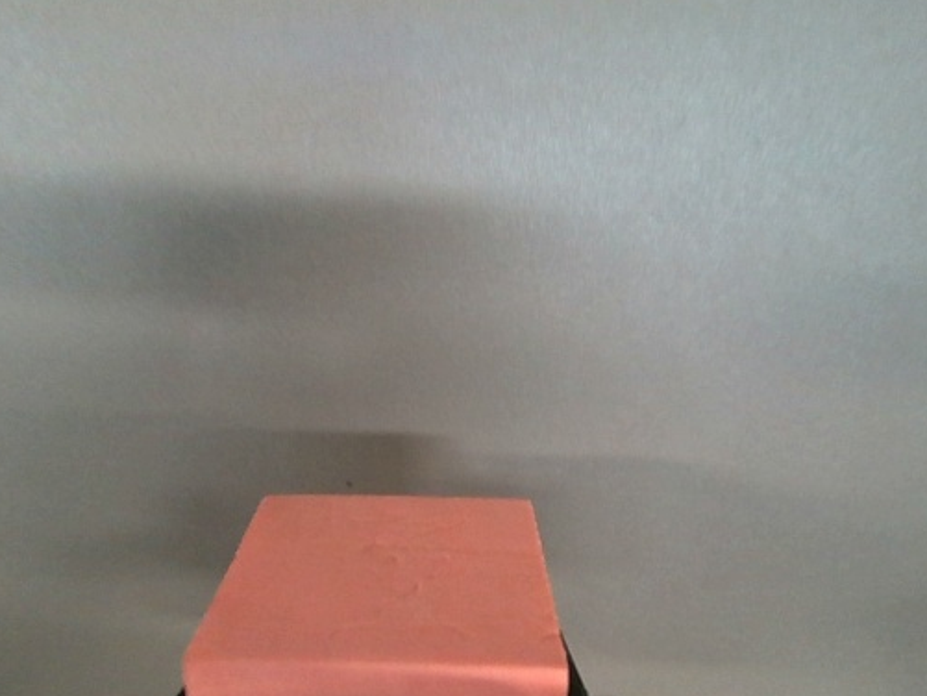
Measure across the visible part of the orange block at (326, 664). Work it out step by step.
True size: about 6.1 cm
Opposite edges: (185, 664), (565, 664)
Size in pixels = 565 - 185 = 380 px
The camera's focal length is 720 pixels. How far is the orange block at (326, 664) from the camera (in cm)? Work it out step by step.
Depth = focal length * true size / size in pixels = 720 * 6.1 / 380 = 11.6 cm
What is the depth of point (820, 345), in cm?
21.4
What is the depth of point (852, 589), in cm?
23.4
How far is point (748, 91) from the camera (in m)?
0.197
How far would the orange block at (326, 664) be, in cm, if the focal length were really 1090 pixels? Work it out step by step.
Depth = focal length * true size / size in pixels = 1090 * 6.1 / 380 = 17.5 cm
